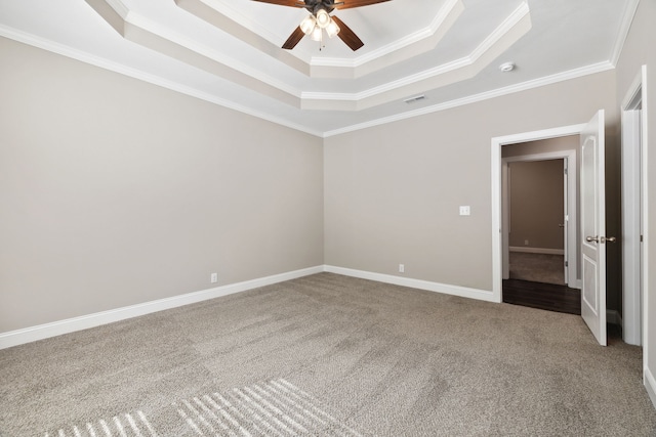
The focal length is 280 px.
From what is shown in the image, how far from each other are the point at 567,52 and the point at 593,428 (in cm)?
318

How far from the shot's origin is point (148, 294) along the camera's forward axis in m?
3.29

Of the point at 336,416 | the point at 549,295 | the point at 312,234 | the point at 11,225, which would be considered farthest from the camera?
the point at 312,234

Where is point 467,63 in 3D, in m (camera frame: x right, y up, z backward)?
(1.62, 1.79, -3.28)

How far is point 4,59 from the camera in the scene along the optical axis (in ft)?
8.01

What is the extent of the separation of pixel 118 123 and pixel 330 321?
314 centimetres

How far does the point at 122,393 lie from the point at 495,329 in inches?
124

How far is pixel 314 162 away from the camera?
5.39 m

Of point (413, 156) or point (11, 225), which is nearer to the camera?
point (11, 225)

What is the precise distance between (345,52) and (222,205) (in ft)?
8.38

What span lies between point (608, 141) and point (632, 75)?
35.1 inches

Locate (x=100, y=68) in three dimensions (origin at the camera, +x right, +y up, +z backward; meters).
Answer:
(-2.36, 1.56, -2.94)

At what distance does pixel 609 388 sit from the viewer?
1.84m

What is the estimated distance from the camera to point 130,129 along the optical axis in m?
3.14

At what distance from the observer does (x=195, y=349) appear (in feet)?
8.02

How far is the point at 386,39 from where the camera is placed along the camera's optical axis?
3.15 meters

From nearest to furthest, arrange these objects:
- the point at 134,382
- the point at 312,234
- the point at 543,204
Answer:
the point at 134,382 → the point at 312,234 → the point at 543,204

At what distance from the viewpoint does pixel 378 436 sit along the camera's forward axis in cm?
147

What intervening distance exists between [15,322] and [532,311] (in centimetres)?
520

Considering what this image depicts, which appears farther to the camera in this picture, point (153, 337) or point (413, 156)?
point (413, 156)

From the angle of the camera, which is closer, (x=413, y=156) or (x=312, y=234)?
(x=413, y=156)

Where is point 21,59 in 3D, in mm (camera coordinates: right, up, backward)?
(-2727, 1411, -2516)

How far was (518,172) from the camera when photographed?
7902 millimetres
